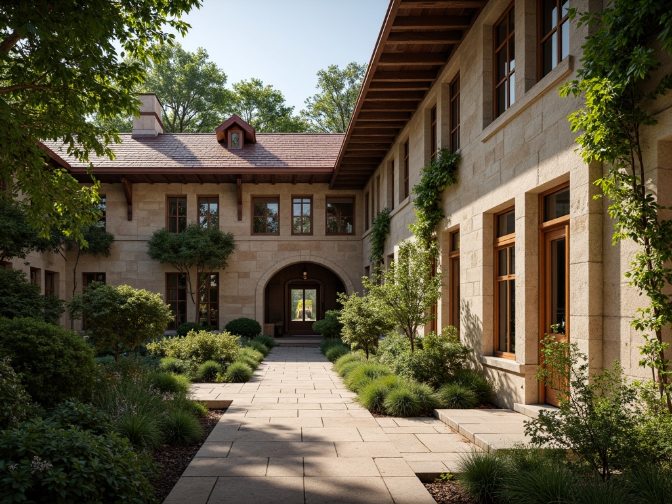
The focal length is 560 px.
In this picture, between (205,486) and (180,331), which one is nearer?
(205,486)

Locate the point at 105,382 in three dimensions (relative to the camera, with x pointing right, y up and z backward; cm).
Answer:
(-282, -159, -668)

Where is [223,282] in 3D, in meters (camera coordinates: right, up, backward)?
(-3.75, -1.02, -18.38)

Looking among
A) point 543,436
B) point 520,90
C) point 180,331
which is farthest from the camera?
point 180,331

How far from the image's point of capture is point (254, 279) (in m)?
18.5

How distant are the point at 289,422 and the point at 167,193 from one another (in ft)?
44.4

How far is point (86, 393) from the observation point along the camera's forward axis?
6.11 meters

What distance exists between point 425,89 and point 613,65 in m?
6.24

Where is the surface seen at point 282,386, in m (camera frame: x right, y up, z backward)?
(-0.92, -2.29, -9.45)

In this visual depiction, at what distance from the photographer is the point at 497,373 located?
23.9 feet

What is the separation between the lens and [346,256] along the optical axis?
1879 centimetres

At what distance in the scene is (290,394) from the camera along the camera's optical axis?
8578mm

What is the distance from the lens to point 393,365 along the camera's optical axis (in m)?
8.51

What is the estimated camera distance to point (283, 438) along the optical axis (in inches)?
225

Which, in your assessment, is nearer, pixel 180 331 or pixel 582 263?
pixel 582 263

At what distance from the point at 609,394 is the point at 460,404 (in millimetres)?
2396

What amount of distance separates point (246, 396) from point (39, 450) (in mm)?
5325

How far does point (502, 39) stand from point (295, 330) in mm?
16684

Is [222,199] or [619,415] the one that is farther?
[222,199]

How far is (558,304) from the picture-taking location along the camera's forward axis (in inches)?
248

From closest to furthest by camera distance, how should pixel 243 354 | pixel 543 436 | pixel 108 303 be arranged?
pixel 543 436, pixel 108 303, pixel 243 354

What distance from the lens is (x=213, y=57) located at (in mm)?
30252

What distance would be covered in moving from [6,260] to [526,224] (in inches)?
476
